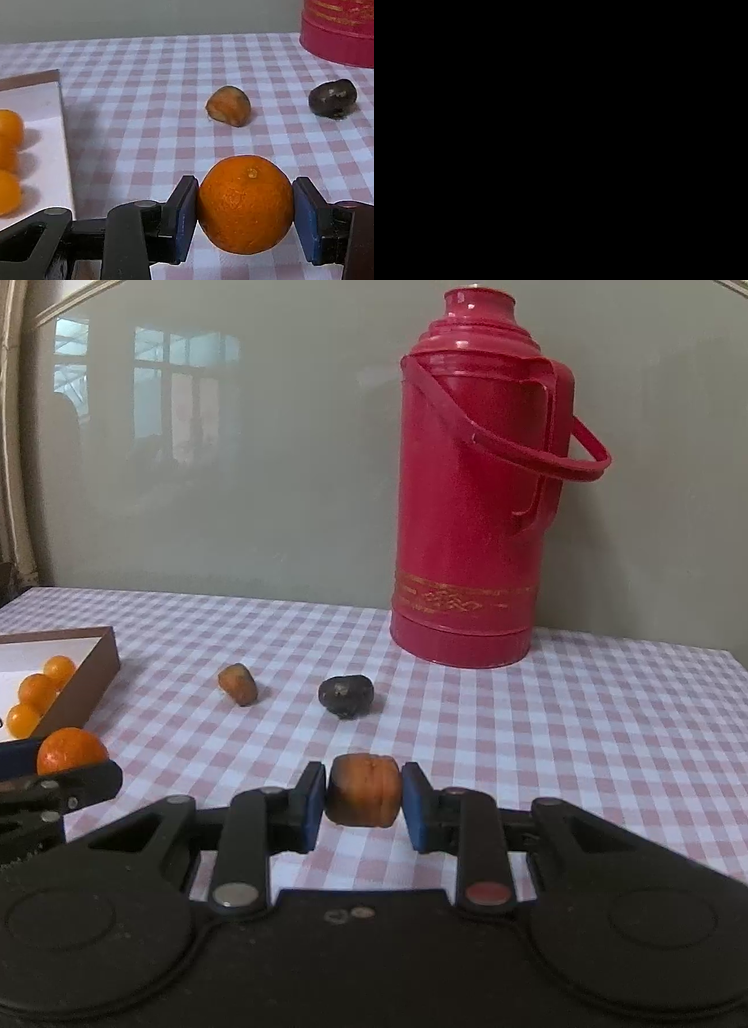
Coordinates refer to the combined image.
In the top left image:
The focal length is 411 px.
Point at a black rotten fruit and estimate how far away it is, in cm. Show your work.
Position in the image: (332, 97)
Endpoints: (308, 105), (357, 95)
Size in pixels = sqrt((357 - 308)^2 + (105 - 95)^2) = 50 px
Physical size: about 4.3 cm
Depth = focal length * physical size / size in pixels = 411 * 4.3 / 50 = 35.3 cm
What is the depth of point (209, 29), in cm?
56.7
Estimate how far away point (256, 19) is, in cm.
56.7
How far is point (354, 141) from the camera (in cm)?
31.8
